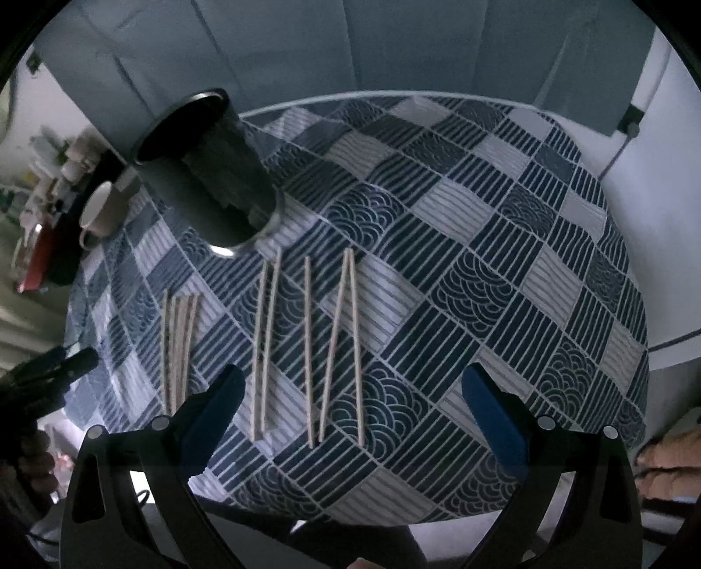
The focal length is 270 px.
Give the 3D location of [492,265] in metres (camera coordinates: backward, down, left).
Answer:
(-0.260, -0.027, -0.154)

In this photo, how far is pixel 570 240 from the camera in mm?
256

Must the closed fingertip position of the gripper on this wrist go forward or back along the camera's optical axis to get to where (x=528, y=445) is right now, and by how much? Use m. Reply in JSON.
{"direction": "back", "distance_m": 0.074}

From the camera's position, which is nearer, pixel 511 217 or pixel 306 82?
pixel 511 217

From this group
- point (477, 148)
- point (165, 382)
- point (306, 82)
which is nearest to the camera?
point (165, 382)

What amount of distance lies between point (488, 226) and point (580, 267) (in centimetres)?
14.1

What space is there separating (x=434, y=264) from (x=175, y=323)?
12.24 inches

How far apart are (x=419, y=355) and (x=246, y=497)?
237 millimetres

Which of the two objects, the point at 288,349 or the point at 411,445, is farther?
the point at 288,349

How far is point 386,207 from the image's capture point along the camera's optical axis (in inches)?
11.62

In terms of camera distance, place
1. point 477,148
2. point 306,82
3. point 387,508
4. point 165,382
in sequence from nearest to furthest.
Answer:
1. point 387,508
2. point 165,382
3. point 477,148
4. point 306,82

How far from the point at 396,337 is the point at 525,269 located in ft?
0.545

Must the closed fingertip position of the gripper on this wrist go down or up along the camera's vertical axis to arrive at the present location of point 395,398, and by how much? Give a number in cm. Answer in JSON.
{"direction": "down", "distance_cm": 6.1}

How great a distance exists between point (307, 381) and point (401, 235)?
7.04 inches

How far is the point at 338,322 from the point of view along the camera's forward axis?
0.849ft

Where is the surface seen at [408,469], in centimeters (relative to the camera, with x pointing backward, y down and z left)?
(-20.4, 16.5, -5.4)

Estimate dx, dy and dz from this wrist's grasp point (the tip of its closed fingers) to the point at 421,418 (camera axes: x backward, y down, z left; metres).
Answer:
(-0.091, 0.080, -0.064)

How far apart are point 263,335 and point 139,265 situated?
0.255 metres

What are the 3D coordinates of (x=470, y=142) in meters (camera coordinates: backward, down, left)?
(-0.324, -0.218, -0.178)

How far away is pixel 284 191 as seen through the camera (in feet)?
1.068

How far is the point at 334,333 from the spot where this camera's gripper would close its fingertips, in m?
0.127

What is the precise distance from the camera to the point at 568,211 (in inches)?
10.68

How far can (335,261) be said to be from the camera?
28.1 cm

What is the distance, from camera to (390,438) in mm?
216

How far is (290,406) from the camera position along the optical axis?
0.237m

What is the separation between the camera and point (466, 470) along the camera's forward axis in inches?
7.64

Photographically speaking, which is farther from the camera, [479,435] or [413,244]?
[413,244]
